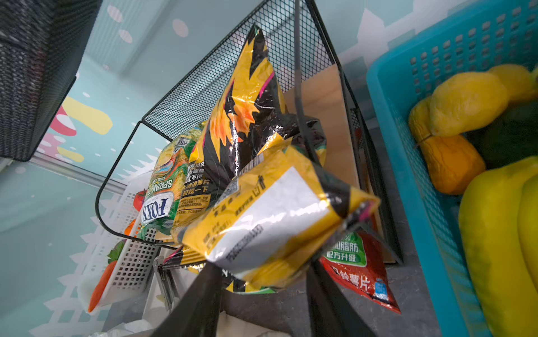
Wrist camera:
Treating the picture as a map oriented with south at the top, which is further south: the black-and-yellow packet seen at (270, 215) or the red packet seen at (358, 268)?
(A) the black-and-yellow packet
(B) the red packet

A

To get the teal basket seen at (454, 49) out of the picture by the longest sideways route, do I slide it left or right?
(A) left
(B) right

A

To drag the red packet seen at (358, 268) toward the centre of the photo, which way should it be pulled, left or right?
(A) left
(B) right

A

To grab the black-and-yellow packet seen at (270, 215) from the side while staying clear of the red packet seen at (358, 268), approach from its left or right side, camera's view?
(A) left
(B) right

A

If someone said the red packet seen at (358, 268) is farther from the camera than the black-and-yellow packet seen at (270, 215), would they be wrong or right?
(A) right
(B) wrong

A

